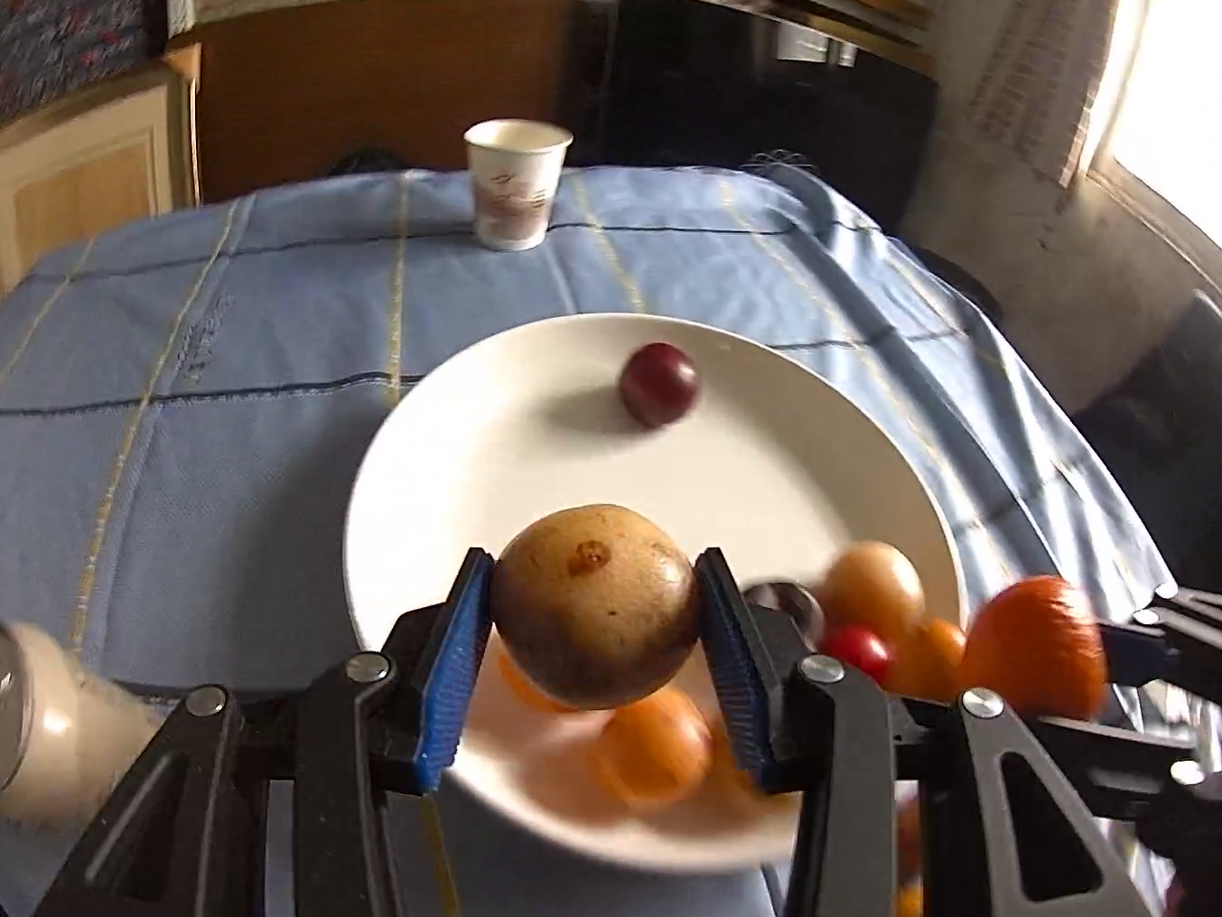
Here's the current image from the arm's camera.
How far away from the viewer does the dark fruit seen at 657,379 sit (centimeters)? Looks like 25.8 cm.
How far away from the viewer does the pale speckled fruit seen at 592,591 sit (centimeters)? Looks like 10.1 cm.
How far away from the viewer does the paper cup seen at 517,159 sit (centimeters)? Looks like 33.6 cm.
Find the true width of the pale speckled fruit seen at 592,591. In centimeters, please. Something like 4.0 cm.
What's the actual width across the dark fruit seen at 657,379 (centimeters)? About 3.8 cm, judging by the image.
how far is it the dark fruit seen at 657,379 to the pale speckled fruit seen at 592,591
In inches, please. Around 6.6 in, point to point.
